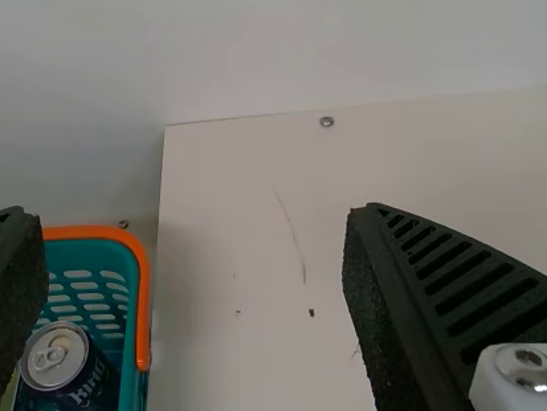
The image puts the basket @ (134, 328) at a depth of thirty-five centimetres.
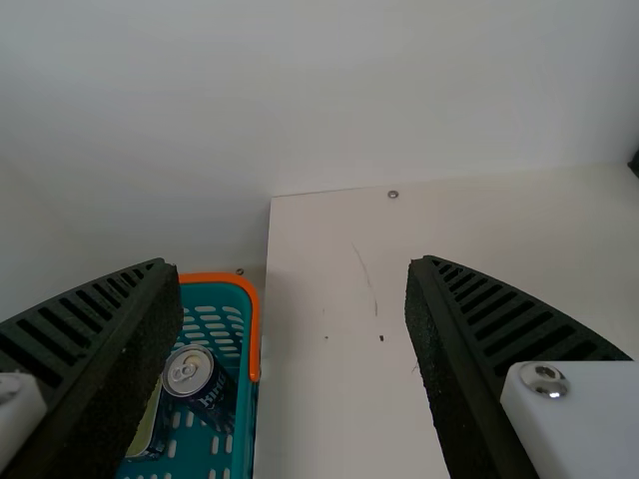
The image puts the can @ (204, 384) at a depth of thirty-nine centimetres.
